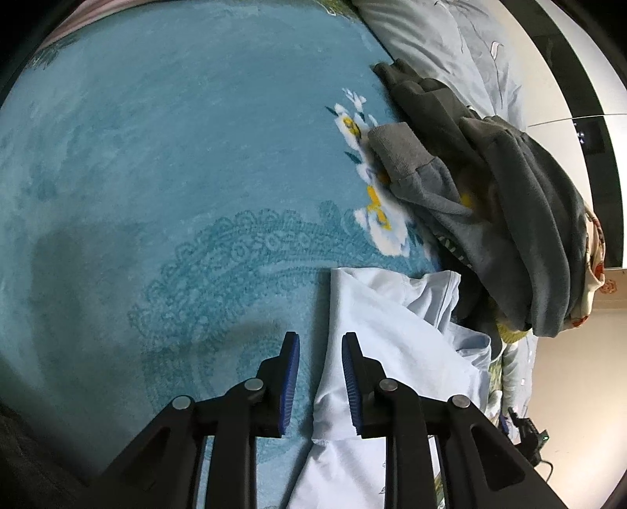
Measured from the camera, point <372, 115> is 23cm away.
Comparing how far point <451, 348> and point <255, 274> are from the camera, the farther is point <451, 348>.
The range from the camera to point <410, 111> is 24cm.
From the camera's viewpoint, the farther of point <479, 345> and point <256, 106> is point <479, 345>.
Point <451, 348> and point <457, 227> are 14cm apart.
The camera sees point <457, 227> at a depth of 22cm.
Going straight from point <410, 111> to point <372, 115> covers 6cm.
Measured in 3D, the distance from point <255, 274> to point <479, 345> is 31cm.
